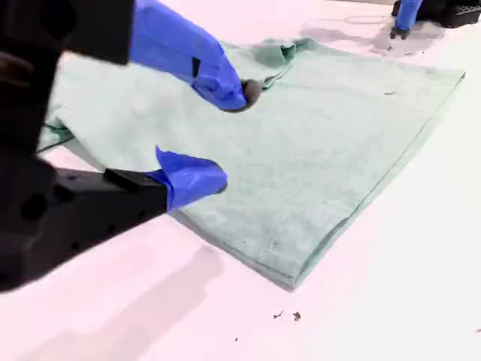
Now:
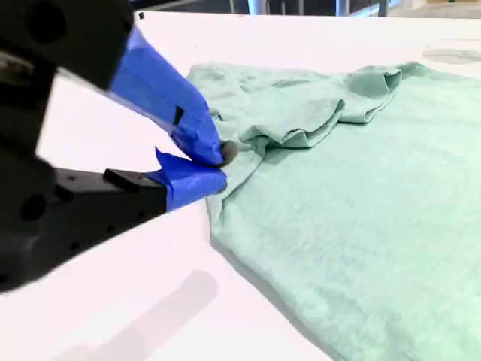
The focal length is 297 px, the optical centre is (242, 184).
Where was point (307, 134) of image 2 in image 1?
hidden
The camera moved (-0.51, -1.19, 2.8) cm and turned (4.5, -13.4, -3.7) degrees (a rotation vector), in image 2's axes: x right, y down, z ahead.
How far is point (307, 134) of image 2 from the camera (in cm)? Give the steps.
Same point in image 1: hidden, so can't triangulate
Estimated depth ≈ 17.4 cm
